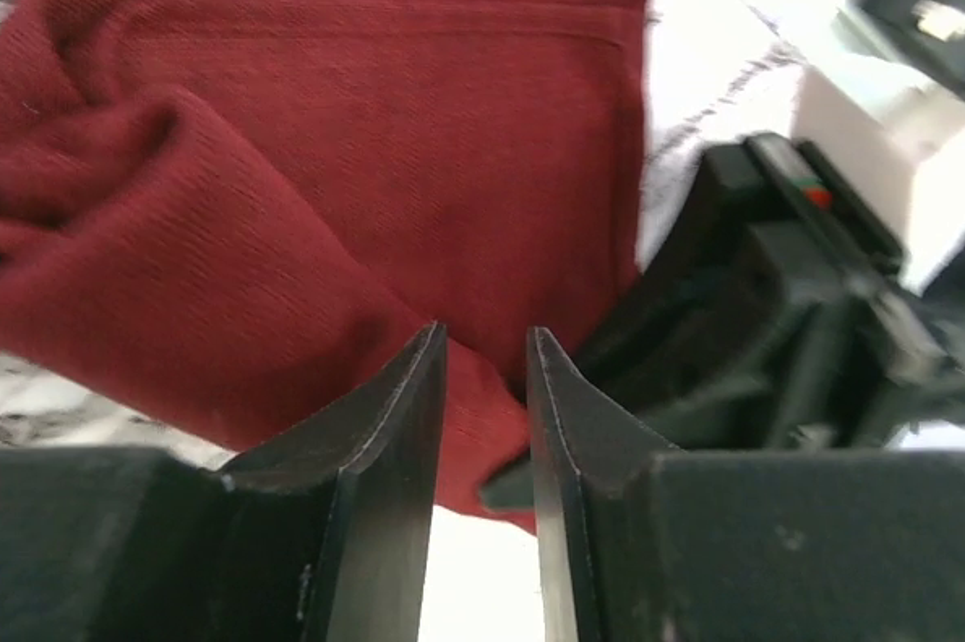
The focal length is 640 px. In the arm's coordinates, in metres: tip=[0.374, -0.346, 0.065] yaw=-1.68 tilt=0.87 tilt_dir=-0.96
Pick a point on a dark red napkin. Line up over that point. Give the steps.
Dark red napkin: pixel (265, 167)
Spot straight below the gripper: (399, 295)
Error right in the picture ≈ -0.036 m
Error up in the picture ≈ 0.041 m
Picture right, in the arm's axes = (cos(yaw), sin(yaw)) = (cos(-1.68), sin(-1.68)) = (-0.109, -0.994)
Picture up, in the arm's axes = (-sin(yaw), cos(yaw)) = (0.994, -0.109)
Move = error right · picture right + error up · picture up = -0.036 · (-0.109, -0.994) + 0.041 · (0.994, -0.109) = (0.045, 0.031) m
Goal = tip + move = (0.374, -0.346) + (0.045, 0.031) = (0.419, -0.315) m
Distance to move = √(0.045² + 0.031²) = 0.055 m
Lined up before the move (within 0.02 m)? 0.055 ≥ 0.02, so no
